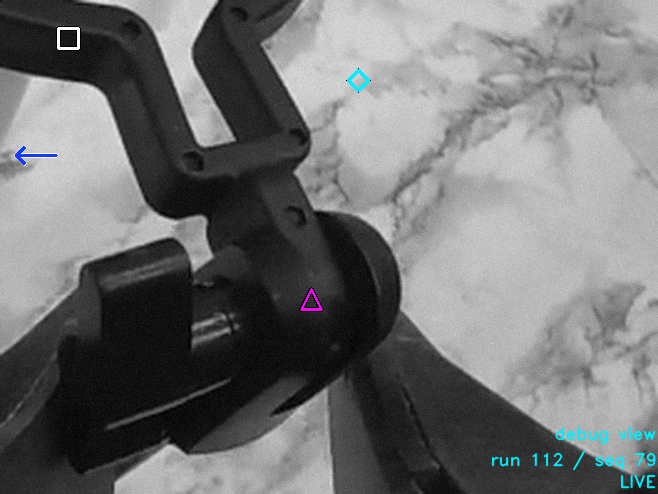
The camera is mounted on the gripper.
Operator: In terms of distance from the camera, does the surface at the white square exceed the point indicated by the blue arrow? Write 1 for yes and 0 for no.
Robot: 0
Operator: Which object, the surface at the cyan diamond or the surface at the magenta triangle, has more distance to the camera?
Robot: The surface at the cyan diamond
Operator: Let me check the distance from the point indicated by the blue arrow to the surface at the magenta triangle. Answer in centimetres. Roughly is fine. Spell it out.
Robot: Thirty centimetres
